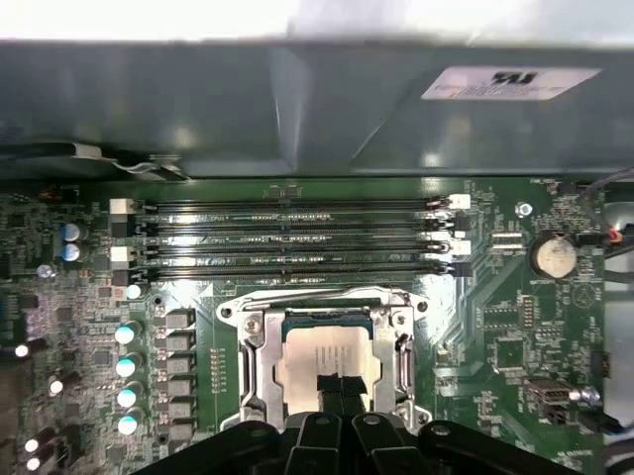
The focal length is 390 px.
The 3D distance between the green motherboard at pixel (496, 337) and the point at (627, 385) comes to 9.0 centimetres.
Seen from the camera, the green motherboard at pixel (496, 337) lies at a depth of 19.7 centimetres.
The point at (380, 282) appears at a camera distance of 19.1 centimetres.
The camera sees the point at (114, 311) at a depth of 18.5 centimetres.
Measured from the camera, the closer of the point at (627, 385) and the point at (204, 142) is the point at (204, 142).
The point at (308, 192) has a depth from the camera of 18.9 centimetres.
